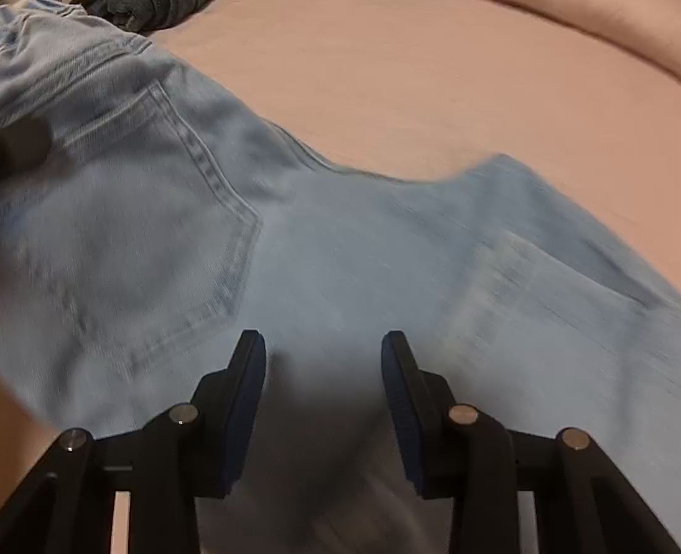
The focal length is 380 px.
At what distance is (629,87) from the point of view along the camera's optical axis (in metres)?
0.247

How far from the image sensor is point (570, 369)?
0.428 feet

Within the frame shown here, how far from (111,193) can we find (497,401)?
0.163 m

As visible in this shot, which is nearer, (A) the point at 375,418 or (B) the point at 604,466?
(B) the point at 604,466

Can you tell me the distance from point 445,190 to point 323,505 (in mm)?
139

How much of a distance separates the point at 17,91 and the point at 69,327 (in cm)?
8.9

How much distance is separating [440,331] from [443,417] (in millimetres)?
67

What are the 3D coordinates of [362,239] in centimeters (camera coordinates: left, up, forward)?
(-0.9, 1.6, 15.9)

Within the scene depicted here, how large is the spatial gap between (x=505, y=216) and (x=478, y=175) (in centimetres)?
2.5

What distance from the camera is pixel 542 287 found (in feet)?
0.477

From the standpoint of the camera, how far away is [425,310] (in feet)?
0.476

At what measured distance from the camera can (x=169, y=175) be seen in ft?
0.459

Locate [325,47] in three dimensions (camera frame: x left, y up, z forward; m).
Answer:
(0.011, 0.188, 0.275)

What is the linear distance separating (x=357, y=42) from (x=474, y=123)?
134 millimetres

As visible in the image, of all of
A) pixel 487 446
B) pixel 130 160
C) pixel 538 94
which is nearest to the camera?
pixel 487 446

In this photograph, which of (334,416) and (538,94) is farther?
(538,94)

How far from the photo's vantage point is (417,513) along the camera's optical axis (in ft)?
0.362

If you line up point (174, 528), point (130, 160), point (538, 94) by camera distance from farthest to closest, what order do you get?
point (538, 94), point (130, 160), point (174, 528)

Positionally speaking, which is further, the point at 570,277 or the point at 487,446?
the point at 570,277

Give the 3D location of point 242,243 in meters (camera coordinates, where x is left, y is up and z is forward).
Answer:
(0.041, 0.014, 0.157)

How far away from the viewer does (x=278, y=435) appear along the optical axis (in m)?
0.125

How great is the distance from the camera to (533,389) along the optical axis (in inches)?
5.08

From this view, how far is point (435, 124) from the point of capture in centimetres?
22.2
